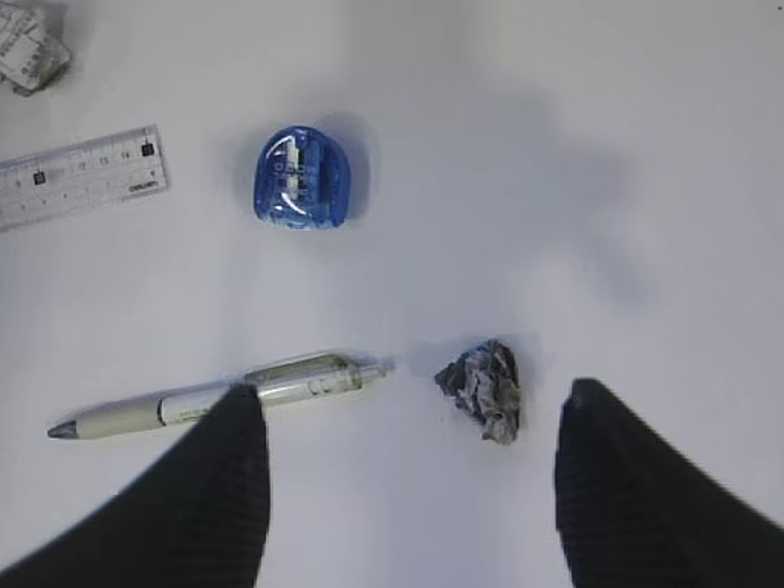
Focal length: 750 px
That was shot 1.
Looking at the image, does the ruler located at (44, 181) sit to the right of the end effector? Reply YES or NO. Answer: NO
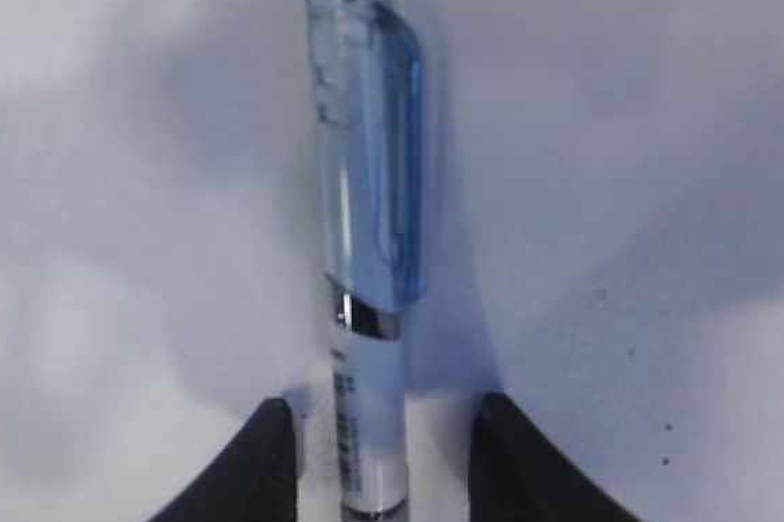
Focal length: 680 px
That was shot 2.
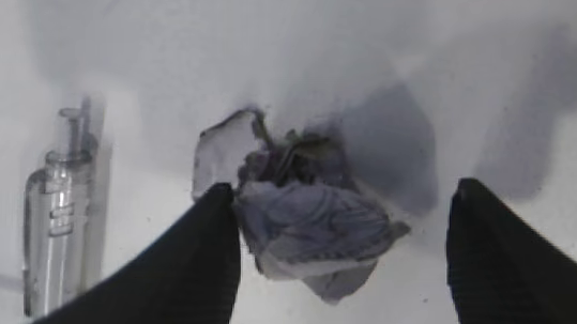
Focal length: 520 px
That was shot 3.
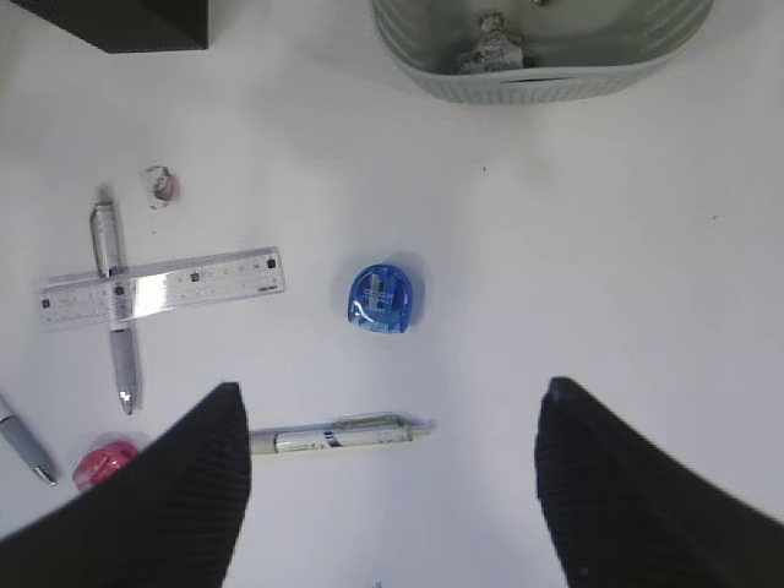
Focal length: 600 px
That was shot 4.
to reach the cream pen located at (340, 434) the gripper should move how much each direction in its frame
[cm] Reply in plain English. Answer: Expressed in the hand's own frame, the displacement to the cream pen located at (340, 434) is 2.6 cm to the left, 16.7 cm down and 19.1 cm forward.
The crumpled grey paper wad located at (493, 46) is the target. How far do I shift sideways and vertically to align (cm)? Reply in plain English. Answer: Centering the claw on the crumpled grey paper wad located at (493, 46) means moving it 6.4 cm to the right and 4.8 cm up.
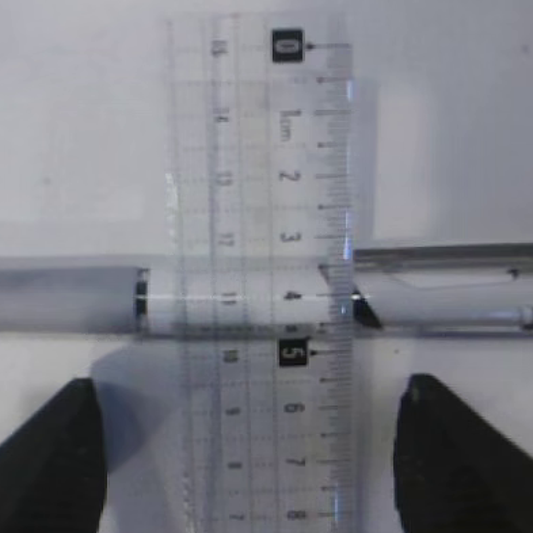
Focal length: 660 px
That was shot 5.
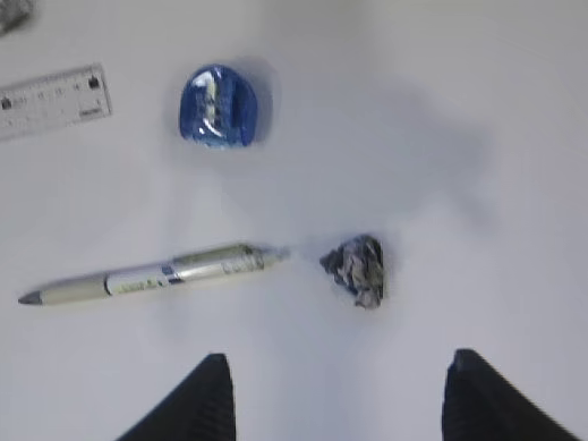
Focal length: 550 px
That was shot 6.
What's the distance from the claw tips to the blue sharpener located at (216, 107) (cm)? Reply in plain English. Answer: From the fingertips, the distance to the blue sharpener located at (216, 107) comes to 19.1 cm.
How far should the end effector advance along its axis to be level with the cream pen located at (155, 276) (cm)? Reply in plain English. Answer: Along the gripper's pointing direction, the cream pen located at (155, 276) lies ahead of the fingertips by 16.3 cm.
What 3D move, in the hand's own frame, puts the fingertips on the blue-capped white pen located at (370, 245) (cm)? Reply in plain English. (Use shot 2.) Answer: My fingers reach the blue-capped white pen located at (370, 245) once I move 0.1 cm to the left, 3.6 cm up and 0.7 cm back.
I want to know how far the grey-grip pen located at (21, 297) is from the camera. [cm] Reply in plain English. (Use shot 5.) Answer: From the lens, the grey-grip pen located at (21, 297) is about 11.2 cm away.
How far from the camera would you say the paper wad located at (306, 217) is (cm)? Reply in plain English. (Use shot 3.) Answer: Along the camera's viewing axis, the paper wad located at (306, 217) is 10.5 cm out.
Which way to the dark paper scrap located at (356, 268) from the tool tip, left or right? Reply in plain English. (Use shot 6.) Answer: With respect to the fingers, the dark paper scrap located at (356, 268) is located on the right.
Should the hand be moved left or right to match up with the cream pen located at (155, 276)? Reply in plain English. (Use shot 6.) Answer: Aligning the TCP with the cream pen located at (155, 276) requires a shift to the left.
